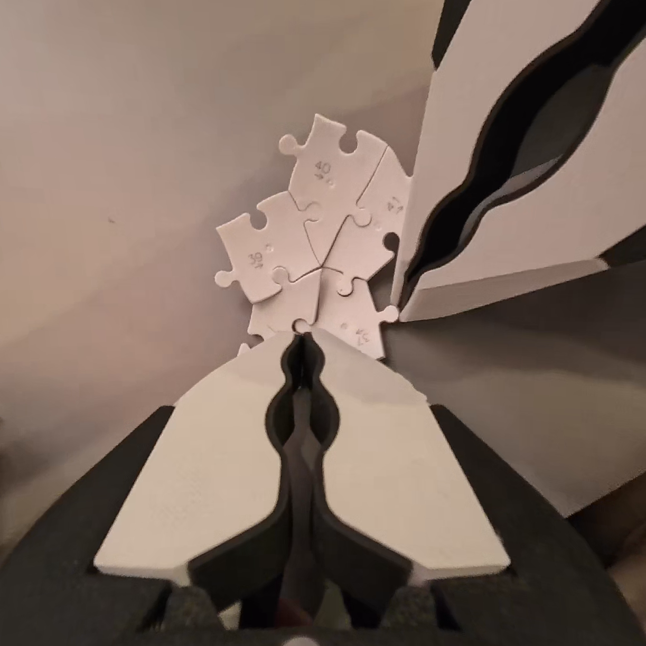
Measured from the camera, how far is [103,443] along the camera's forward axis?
0.465 ft

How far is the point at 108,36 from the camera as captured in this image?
6.88 inches

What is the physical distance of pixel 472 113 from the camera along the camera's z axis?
0.327 feet

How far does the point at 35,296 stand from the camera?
15.4cm

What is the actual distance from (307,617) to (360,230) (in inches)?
5.10

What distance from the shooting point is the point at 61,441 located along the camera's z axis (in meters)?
0.142

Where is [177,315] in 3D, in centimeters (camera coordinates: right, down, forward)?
(-5.3, -0.1, 15.1)

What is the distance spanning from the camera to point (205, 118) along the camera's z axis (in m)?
0.167

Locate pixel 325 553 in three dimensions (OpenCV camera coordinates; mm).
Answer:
(0, 40, 69)

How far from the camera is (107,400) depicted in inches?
5.70

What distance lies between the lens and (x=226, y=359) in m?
0.147

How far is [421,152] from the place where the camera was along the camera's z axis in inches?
4.42

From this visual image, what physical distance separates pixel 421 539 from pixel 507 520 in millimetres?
15

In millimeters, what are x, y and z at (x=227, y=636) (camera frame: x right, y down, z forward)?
(-12, 38, 47)
